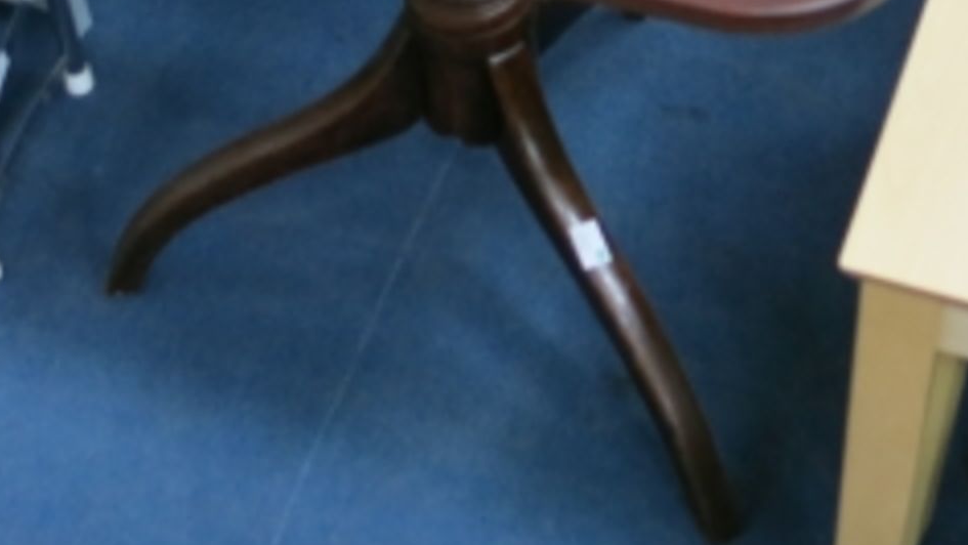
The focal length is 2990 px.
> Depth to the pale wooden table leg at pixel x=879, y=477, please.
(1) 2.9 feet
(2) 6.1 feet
2
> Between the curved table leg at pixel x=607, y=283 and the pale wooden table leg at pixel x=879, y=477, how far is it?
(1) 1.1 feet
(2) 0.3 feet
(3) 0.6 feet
1
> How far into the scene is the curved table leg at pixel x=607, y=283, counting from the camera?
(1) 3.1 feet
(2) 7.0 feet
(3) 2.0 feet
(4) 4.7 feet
2
